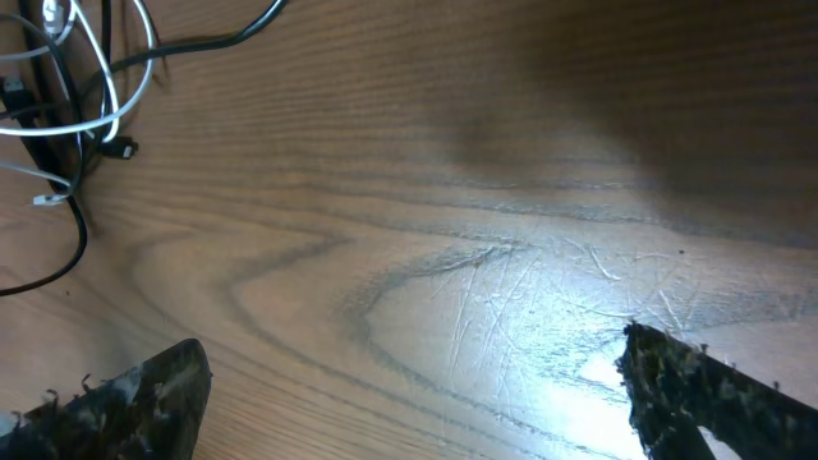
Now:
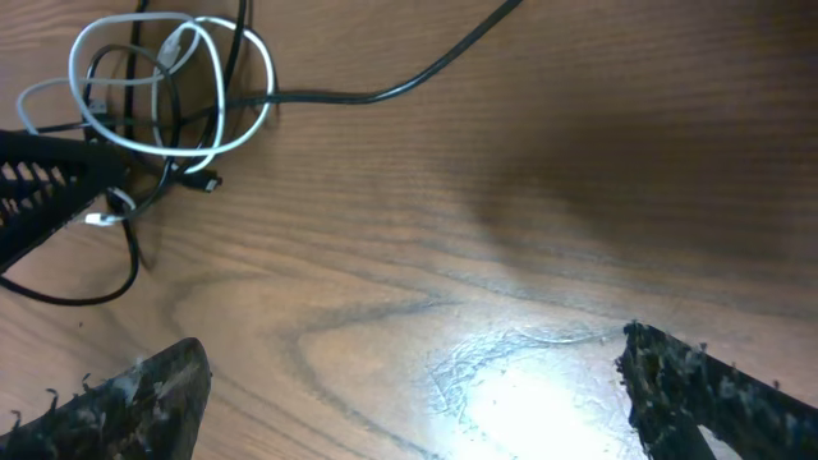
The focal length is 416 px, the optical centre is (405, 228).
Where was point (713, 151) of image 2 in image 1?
[558, 52]
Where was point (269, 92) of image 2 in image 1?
[150, 46]
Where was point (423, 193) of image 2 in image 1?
[303, 135]
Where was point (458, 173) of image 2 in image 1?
[329, 110]
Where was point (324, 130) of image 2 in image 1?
[207, 81]
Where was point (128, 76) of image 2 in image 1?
[29, 47]
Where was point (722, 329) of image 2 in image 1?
[577, 242]
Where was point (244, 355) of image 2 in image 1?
[194, 307]
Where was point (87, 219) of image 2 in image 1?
[35, 201]
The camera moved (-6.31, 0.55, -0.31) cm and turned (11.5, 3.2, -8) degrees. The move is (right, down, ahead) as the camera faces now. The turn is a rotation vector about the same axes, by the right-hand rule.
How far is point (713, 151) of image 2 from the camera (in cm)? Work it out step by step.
Match in image 1: (558, 52)
Lens distortion: small
Corrected for the turn = (558, 52) rotated by (-11.5, -3.2, 8) degrees = (540, 165)
Disparity in x = 540 - 713 = -173 px
Pixels from centre = 540 - 405 = 135 px
Depth = (focal length * move right - pixels from centre * move ahead) / disparity = (416 * (-6.31) - 135 * (-0.31)) / (-173) = (-2624.96 - (-41.85)) / (-173) = -2583.11 / (-173) = 14.9 cm
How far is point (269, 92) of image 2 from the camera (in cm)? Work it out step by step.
Match in image 1: (150, 46)
Lens distortion: small
Corrected for the turn = (150, 46) rotated by (-11.5, -3.2, 8) degrees = (158, 101)
Disparity in x = 158 - 269 = -111 px
Pixels from centre = 158 - 405 = -247 px
Depth = (focal length * move right - pixels from centre * move ahead) / disparity = (416 * (-6.31) - (-247) * (-0.31)) / (-111) = (-2624.96 - 76.57) / (-111) = -2701.53 / (-111) = 24.3 cm
